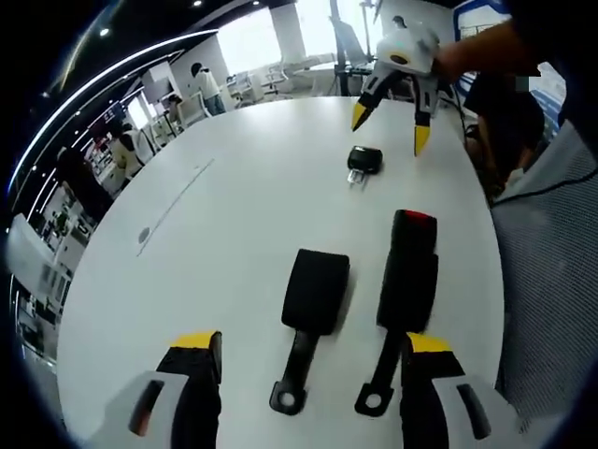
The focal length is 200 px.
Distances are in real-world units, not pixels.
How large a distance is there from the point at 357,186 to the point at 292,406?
27.2 centimetres

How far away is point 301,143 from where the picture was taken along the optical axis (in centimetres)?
36.8

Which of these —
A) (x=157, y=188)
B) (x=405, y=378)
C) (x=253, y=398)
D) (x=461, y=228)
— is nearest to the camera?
(x=405, y=378)

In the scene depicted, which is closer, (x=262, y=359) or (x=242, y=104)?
(x=262, y=359)

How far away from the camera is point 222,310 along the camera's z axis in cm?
19.3

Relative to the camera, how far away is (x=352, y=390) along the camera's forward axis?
0.132 m

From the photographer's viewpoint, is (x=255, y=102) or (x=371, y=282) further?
(x=255, y=102)

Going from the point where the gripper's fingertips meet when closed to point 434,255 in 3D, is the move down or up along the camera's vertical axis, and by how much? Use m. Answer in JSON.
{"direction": "up", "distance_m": 0.044}

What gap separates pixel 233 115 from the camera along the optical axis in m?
0.632

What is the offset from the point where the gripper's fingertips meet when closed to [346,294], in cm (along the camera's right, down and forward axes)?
(3.2, -0.7, 7.0)

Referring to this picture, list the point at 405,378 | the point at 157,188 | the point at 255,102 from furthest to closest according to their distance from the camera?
the point at 255,102 > the point at 157,188 > the point at 405,378

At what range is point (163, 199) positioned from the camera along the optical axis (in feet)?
1.162

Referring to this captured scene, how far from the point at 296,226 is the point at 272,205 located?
0.057 m

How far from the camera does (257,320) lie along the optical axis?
183 millimetres

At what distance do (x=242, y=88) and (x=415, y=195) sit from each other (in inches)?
167.51

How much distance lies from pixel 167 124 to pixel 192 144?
2.767m

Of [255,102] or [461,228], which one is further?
[255,102]

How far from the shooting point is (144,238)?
0.291 m

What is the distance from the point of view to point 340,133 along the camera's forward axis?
374mm

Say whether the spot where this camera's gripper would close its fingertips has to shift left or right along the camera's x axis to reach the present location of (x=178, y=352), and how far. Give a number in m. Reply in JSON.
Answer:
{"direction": "left", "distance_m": 0.067}

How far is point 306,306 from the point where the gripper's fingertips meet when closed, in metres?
0.044

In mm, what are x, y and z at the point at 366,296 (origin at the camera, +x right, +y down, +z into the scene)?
(55, 53, 181)

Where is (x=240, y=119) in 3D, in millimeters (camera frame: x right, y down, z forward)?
(-241, -421, 570)

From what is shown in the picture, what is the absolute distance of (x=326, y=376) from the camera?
0.144 metres

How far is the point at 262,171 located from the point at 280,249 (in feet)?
0.566

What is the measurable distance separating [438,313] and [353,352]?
0.091 m

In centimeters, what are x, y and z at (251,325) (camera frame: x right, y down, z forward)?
(-5.8, 8.5, 18.1)
